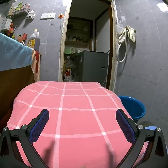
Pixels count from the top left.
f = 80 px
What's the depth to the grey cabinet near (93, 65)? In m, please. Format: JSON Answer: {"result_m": 1.320}
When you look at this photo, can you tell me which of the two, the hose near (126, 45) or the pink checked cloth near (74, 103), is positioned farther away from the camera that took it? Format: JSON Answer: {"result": "hose"}
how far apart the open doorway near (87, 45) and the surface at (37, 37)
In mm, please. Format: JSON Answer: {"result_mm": 1752}
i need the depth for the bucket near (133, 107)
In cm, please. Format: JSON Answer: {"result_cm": 50.8}
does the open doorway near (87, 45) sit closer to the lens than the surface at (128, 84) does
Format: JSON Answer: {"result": false}
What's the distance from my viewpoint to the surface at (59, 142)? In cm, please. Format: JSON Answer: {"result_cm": 12.0}
